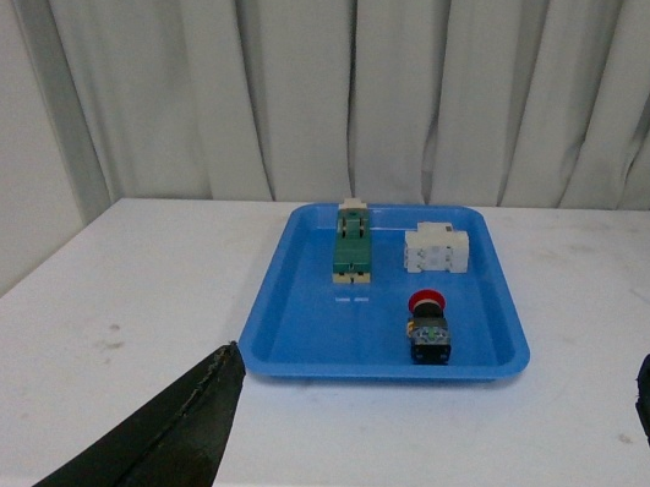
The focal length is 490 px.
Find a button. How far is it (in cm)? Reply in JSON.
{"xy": [429, 324], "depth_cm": 46.3}
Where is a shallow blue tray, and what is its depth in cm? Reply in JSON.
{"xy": [316, 324], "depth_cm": 51.0}
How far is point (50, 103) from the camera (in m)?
0.611
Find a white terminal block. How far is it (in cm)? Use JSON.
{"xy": [436, 249], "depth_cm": 58.1}
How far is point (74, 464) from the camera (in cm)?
6.6
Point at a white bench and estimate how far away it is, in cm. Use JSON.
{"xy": [119, 315], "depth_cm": 51.8}
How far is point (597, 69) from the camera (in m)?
0.643
